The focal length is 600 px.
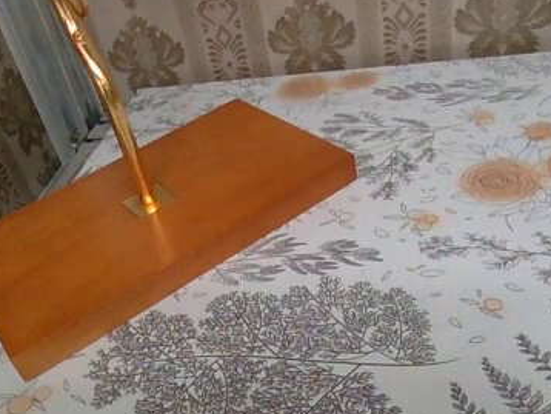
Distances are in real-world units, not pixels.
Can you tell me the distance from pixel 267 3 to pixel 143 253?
0.814ft

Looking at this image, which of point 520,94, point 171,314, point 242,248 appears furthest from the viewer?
point 520,94

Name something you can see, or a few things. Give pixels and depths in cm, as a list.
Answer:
- orange board [159, 231]: 32.3 cm

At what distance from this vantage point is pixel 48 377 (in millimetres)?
272

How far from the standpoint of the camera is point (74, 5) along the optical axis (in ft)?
0.891

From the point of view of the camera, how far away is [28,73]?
0.489 meters

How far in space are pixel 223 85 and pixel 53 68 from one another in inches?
5.78

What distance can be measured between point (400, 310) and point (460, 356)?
0.115 ft

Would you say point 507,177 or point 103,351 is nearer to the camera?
point 103,351

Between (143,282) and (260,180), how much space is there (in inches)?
3.62

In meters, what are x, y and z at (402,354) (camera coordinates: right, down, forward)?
(0.053, 0.062, 0.252)

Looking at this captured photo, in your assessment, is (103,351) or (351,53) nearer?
(103,351)

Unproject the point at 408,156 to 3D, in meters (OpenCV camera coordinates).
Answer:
(0.080, -0.030, 0.369)

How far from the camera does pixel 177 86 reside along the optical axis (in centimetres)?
50.7

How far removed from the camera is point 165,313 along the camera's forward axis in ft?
0.969

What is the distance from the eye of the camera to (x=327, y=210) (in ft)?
1.117

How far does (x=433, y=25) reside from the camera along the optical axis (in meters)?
0.461

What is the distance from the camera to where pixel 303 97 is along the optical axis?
0.452m
